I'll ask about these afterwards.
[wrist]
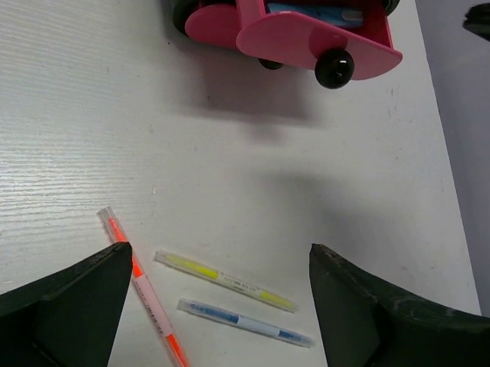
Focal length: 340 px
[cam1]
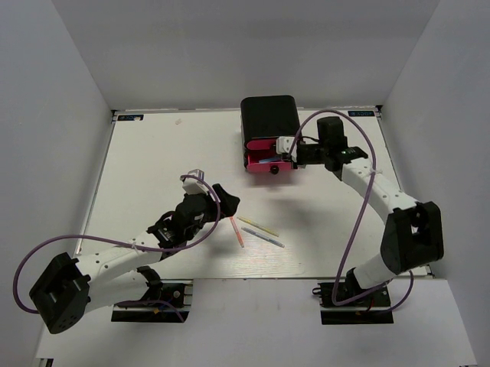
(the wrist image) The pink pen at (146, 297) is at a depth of 25 cm.
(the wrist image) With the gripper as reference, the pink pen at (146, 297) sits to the left.
